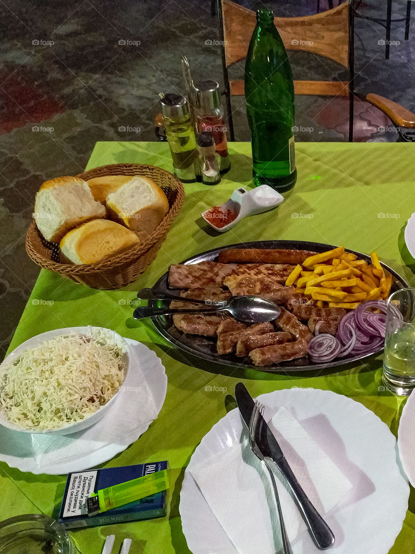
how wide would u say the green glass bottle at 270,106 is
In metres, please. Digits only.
0.072
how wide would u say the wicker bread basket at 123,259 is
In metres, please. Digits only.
0.210
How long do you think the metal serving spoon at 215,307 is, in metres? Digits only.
0.184
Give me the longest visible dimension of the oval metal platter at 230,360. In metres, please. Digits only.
0.320
